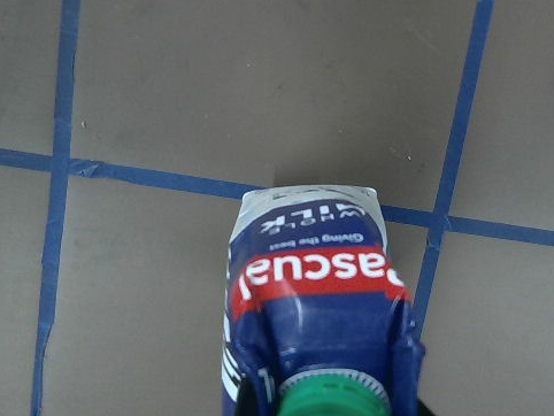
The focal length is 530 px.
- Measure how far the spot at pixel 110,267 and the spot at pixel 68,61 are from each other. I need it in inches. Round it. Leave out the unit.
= 5
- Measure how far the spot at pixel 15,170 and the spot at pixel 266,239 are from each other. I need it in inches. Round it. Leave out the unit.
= 9
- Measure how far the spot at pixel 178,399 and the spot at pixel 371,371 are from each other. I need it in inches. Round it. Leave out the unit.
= 10
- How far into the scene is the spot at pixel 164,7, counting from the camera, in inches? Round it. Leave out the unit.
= 12
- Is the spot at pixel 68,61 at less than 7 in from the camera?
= no
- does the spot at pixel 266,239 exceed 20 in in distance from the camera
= no
